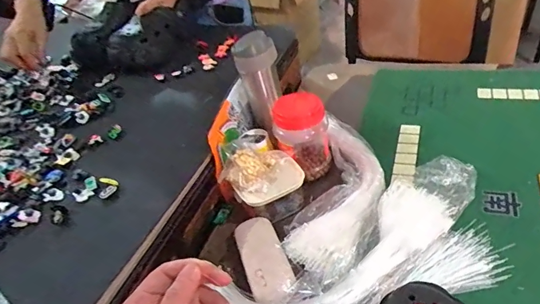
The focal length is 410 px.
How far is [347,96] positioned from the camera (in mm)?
978

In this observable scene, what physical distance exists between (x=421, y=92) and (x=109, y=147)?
63.3 centimetres

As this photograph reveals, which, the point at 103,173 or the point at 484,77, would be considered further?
the point at 484,77

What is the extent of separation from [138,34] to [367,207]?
63.0cm

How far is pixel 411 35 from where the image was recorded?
7.592 ft

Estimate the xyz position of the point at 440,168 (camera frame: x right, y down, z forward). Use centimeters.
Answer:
(29.1, 2.8, 66.4)

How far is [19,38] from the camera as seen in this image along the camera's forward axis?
85.2 cm

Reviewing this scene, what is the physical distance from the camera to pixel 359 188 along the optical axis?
0.657m

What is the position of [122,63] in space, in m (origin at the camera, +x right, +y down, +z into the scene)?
(-0.297, -0.179, 0.912)

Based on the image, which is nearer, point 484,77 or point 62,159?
point 62,159

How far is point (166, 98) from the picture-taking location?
2.778 ft

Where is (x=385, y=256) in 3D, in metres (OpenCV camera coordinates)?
(0.163, 0.145, 0.543)

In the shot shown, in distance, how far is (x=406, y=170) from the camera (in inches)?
27.49

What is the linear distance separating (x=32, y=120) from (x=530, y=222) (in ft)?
2.890

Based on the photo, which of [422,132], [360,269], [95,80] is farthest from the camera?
[95,80]

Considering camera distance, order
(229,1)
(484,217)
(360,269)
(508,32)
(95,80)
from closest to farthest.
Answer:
1. (360,269)
2. (484,217)
3. (95,80)
4. (229,1)
5. (508,32)

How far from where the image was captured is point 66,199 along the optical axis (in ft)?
2.094

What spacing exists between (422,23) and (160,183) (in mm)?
1768

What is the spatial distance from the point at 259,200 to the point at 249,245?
0.250ft

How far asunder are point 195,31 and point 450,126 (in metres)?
0.632

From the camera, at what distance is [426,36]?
2.019m

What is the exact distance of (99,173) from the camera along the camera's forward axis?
25.97 inches

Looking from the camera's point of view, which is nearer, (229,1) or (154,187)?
(154,187)
